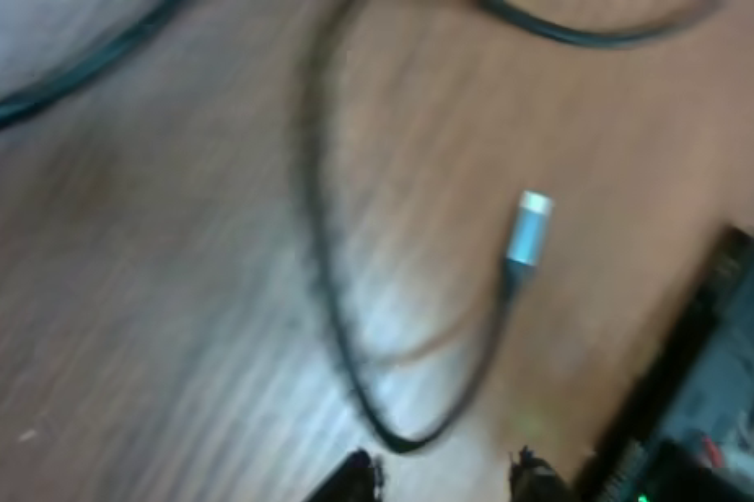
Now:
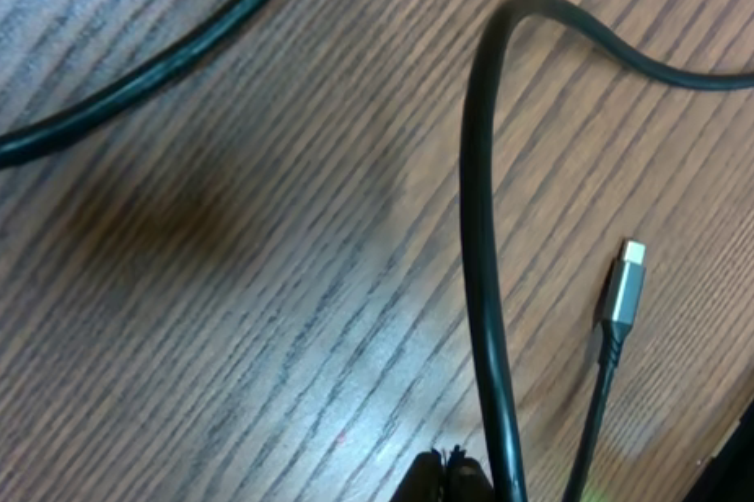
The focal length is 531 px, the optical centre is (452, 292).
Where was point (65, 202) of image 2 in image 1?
[43, 162]
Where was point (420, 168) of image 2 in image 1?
[350, 124]
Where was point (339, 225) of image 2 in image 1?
[283, 176]
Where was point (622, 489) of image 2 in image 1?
[556, 406]
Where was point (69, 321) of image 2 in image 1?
[54, 265]
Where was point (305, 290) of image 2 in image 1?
[257, 234]
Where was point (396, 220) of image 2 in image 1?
[332, 170]
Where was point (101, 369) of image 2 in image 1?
[85, 306]
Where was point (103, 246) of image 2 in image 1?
[79, 199]
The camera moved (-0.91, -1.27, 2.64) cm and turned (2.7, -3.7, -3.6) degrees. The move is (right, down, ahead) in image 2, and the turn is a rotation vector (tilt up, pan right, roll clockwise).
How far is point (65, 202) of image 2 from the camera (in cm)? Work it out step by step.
Same point in image 1: (43, 162)
Lens distortion: small
With the camera's turn undone = (43, 162) rotated by (-2.7, 3.7, 3.6) degrees = (107, 171)
Parallax in x = 107 - 65 = 42 px
Pixels from centre = 107 - 452 = -345 px
Depth = (focal length · move right - pixels from centre · move ahead) / parallax = (531 · (-0.91) - (-345) · 2.64) / 42 = (-483.21 - (-910.8)) / 42 = 427.59 / 42 = 10.2 cm
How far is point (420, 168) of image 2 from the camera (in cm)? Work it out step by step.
Same point in image 1: (350, 124)
Lens distortion: small
With the camera's turn undone = (350, 124) rotated by (-2.7, 3.7, 3.6) degrees = (396, 148)
Parallax in x = 396 - 420 = -24 px
Pixels from centre = 396 - 452 = -56 px
Depth = (focal length · move right - pixels from centre · move ahead) / parallax = (531 · (-0.91) - (-56) · 2.64) / (-24) = (-483.21 - (-147.84)) / (-24) = -335.37 / (-24) = 14.0 cm
